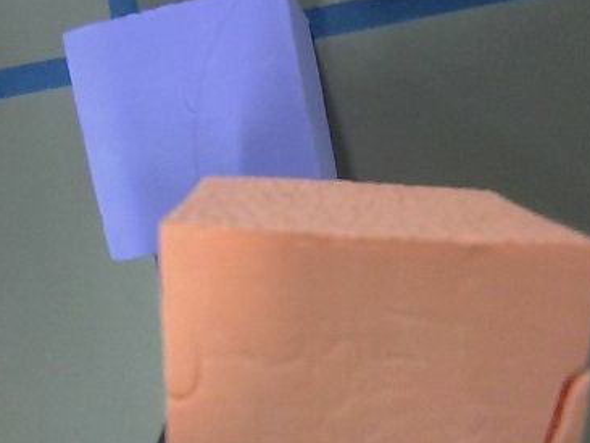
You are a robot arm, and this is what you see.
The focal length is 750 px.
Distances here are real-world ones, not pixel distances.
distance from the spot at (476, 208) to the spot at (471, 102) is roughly 12.9 centimeters
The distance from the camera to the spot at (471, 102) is 24.6 centimeters.
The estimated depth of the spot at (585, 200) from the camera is 24.3 centimeters.
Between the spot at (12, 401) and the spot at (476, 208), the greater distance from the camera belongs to the spot at (12, 401).
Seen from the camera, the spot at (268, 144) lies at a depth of 19.7 centimeters.
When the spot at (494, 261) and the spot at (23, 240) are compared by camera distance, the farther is the spot at (23, 240).
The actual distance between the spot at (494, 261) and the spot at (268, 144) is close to 10.9 centimeters.
